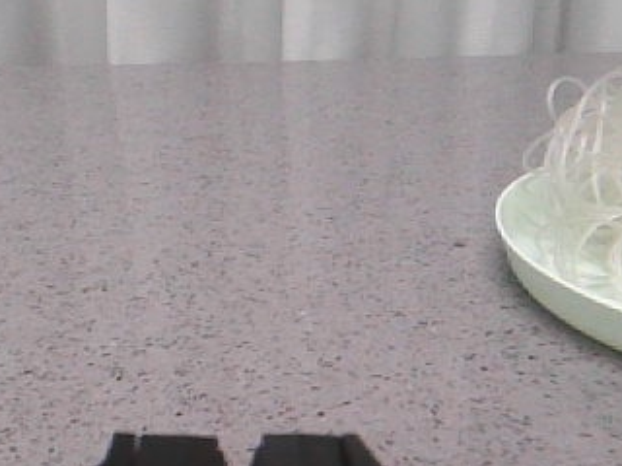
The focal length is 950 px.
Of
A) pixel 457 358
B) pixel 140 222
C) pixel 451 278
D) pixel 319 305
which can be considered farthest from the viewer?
pixel 140 222

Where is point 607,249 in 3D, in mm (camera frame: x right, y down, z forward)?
(103, 6, 342)

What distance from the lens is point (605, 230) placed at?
342mm

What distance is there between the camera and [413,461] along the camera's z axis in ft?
0.829

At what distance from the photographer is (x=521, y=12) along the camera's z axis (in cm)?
70.9

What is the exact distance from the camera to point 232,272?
36.2 cm

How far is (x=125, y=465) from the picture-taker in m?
0.105

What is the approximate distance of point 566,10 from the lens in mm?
728

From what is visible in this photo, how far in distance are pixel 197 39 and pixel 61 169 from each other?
261 millimetres

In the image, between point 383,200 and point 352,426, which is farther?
point 383,200

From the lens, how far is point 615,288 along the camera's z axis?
0.334m

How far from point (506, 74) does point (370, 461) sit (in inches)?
23.05

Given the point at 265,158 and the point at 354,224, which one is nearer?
the point at 354,224

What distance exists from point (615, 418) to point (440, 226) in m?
0.148

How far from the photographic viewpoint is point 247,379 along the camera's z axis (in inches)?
11.42

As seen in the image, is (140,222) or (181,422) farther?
(140,222)

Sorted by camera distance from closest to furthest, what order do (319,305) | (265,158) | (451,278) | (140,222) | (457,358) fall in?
(457,358), (319,305), (451,278), (140,222), (265,158)

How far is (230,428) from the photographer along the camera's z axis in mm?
266

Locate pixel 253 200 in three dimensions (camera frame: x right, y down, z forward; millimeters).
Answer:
(-26, -15, 435)

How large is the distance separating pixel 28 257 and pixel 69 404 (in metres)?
0.113

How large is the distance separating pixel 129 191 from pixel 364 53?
31.6 centimetres

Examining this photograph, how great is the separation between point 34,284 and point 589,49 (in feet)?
1.694

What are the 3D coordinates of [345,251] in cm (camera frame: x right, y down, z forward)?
(1.3, 0.7, 38.2)
